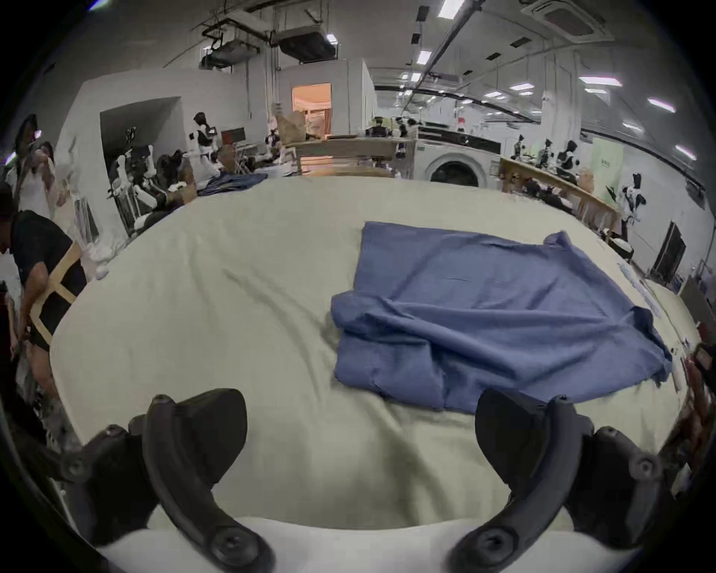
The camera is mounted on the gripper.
Looking at point (347, 324) and point (348, 105), the one further back is point (348, 105).
Comparing how far point (285, 365) and point (206, 264) are from the camera, the farther is point (206, 264).
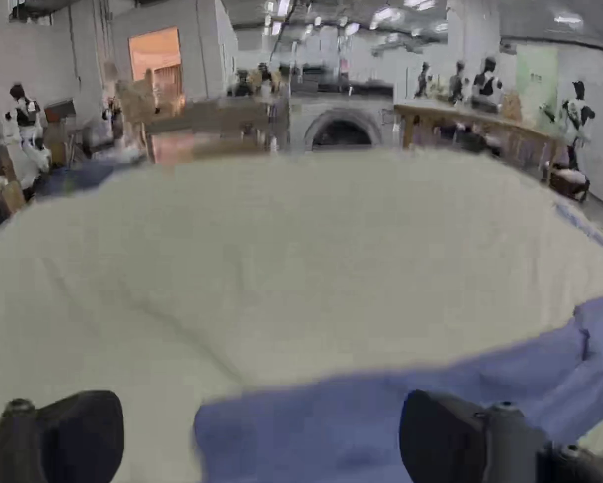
Looking at point (158, 48) and point (424, 245), the one further back is point (158, 48).
Comparing how far point (327, 136) and point (271, 434) are from the camera, the farther is point (327, 136).
